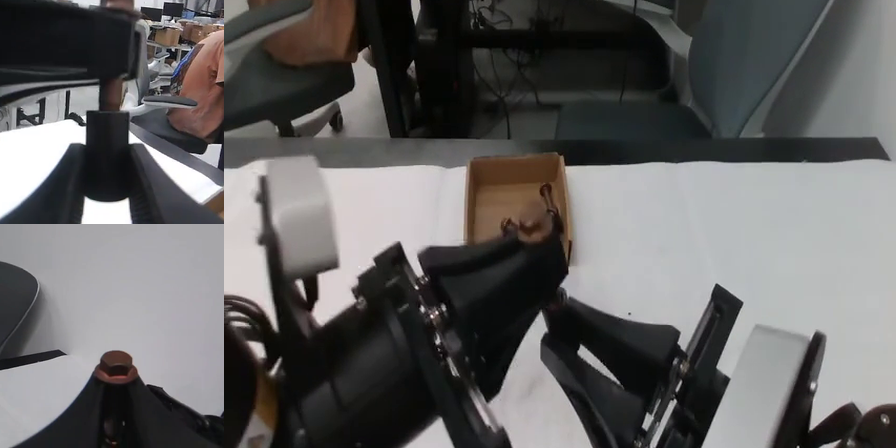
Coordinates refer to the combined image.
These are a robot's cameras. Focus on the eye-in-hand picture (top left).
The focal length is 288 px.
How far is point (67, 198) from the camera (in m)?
0.077
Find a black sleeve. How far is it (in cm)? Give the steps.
Location: (106, 132)
Endpoints: (105, 201), (109, 112)
Size in pixels = √((109 - 105)² + (201 - 112)²) = 89 px
Actual size ≈ 3.4 cm
Depth = focal length · actual size / size in pixels = 288 · 3.4 / 89 = 11.0 cm
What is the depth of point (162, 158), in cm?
67.8
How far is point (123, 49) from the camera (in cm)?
10.9
